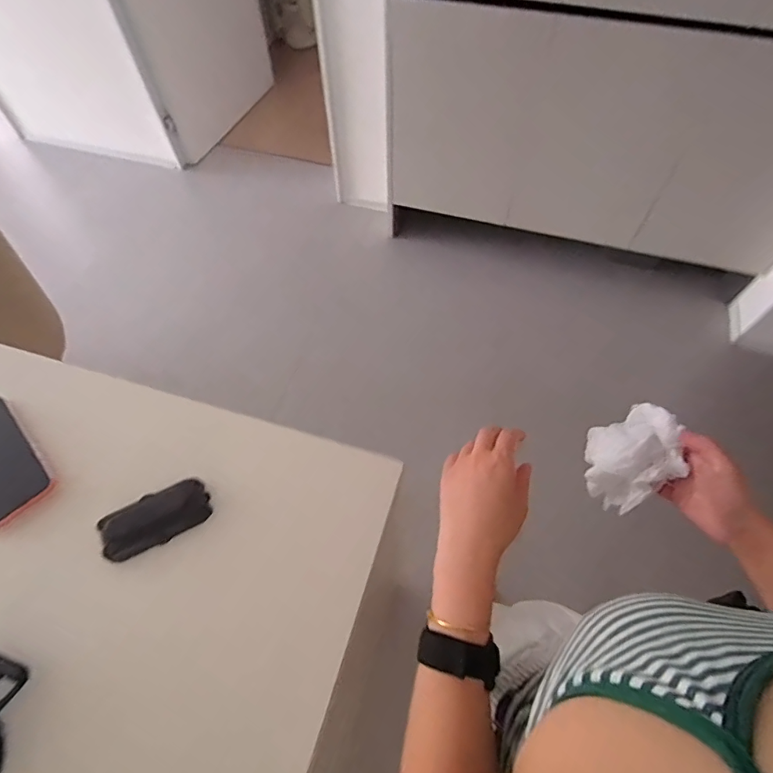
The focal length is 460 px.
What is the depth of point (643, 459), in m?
0.512
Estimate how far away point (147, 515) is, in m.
0.471
